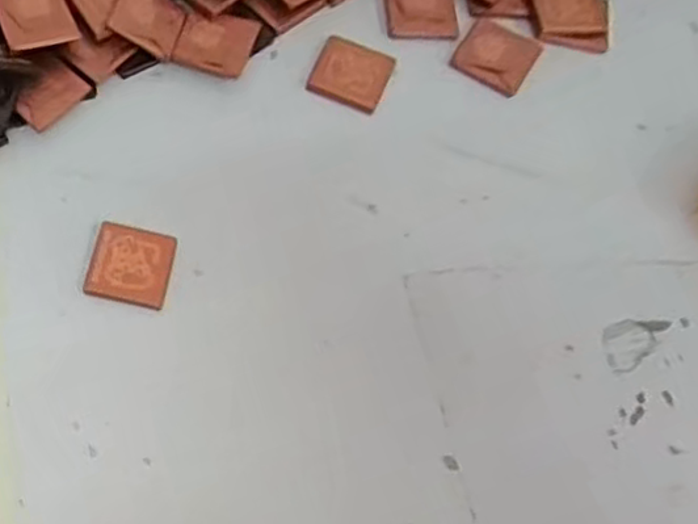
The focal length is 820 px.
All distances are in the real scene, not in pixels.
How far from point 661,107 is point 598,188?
0.06 metres

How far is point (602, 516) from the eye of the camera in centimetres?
34.9

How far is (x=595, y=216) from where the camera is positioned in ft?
1.35

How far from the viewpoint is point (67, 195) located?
0.34m

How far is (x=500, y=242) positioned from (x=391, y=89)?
8.7cm

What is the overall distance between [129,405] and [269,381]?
5.8 cm

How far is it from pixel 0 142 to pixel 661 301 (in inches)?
11.52

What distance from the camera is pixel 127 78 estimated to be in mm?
376

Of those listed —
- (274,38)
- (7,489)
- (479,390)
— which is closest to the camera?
(7,489)

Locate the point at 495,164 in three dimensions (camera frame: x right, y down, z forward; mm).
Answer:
(62, -44, 408)

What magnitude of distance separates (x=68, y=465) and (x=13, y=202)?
117mm

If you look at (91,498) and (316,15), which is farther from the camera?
(316,15)

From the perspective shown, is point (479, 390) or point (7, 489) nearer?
point (7, 489)

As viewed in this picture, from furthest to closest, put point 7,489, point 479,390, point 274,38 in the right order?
point 274,38 → point 479,390 → point 7,489

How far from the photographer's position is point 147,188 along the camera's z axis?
1.165 feet

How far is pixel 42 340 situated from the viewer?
0.32 metres

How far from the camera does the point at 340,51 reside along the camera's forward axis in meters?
0.41

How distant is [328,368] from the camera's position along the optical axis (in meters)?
0.34

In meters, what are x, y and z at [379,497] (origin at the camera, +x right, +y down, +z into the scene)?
(0.009, 0.090, 0.326)

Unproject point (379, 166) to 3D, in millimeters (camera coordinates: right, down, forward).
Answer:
(11, -43, 389)

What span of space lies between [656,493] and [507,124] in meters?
0.17

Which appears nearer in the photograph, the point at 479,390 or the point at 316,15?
the point at 479,390

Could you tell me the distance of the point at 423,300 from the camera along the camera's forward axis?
36.7 cm
